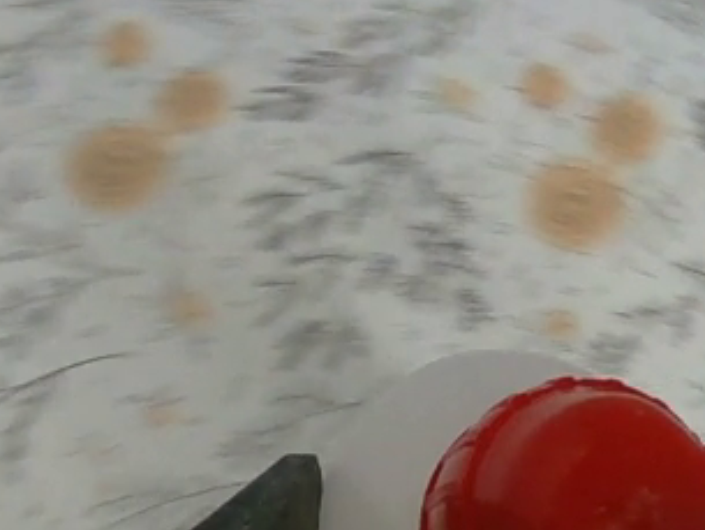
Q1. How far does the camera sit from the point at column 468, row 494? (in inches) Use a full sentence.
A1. From where the picture was taken, the point at column 468, row 494 is about 4.7 in away.

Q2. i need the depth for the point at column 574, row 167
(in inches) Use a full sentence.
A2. The z-distance from the camera to the point at column 574, row 167 is 15.9 in.

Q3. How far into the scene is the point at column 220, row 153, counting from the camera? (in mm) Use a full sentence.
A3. In camera coordinates, the point at column 220, row 153 has a depth of 417 mm.

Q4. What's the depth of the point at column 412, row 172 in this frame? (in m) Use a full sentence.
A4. The point at column 412, row 172 has a depth from the camera of 0.408 m.

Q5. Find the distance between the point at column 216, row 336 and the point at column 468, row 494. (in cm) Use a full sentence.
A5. The point at column 216, row 336 and the point at column 468, row 494 are 27.5 cm apart.

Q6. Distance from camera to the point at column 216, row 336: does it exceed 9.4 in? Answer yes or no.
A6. yes

